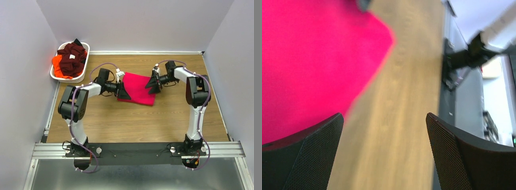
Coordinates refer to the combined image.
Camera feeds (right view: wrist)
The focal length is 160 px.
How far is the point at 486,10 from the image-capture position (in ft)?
2.288

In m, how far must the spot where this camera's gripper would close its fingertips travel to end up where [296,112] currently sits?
0.094

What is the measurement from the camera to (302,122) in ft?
0.546

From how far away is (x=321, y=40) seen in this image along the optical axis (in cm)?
19.7

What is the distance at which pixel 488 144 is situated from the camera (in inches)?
2.88

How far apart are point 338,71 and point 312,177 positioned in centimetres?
14.7

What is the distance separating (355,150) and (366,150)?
0.070 ft

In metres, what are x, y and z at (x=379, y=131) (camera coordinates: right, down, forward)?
(-0.016, 0.057, 0.253)

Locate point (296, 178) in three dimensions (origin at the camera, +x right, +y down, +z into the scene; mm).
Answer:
(-47, 40, 77)

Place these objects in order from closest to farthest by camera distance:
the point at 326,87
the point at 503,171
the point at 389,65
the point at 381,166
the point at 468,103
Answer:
the point at 503,171
the point at 326,87
the point at 381,166
the point at 389,65
the point at 468,103

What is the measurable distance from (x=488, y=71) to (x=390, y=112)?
3.132 meters

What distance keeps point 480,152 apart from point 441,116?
403mm

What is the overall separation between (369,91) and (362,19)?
4.98 inches

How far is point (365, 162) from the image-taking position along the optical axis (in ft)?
0.728

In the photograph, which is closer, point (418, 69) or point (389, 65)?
point (389, 65)

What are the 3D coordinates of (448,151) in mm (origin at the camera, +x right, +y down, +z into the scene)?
(35, 33, 93)

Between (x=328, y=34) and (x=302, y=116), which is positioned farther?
(x=328, y=34)

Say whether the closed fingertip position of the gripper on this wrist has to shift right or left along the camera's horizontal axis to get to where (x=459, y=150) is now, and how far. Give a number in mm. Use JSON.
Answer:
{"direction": "right", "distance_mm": 41}

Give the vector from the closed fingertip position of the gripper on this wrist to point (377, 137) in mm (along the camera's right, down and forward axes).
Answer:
(-14, 48, 98)

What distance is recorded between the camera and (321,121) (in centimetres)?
11.6

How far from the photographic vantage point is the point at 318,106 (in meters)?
0.182

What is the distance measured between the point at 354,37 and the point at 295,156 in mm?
207

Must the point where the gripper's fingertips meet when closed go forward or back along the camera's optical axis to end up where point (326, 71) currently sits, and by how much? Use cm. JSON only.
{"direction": "forward", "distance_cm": 4.8}

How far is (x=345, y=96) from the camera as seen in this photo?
0.213 meters

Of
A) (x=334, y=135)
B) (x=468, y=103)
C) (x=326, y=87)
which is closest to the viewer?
(x=334, y=135)

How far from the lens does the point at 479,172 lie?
62 millimetres
